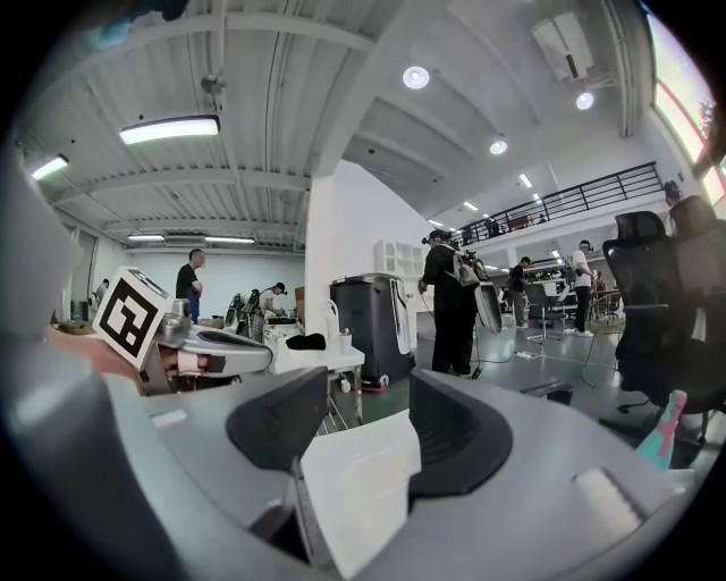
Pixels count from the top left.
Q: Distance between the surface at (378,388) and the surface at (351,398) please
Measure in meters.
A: 0.240
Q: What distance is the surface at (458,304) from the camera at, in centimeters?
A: 135.4
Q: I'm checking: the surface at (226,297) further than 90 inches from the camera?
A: yes
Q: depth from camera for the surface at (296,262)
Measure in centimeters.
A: 441.4
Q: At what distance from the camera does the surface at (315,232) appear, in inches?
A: 67.7
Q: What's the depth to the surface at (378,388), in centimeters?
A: 129.4
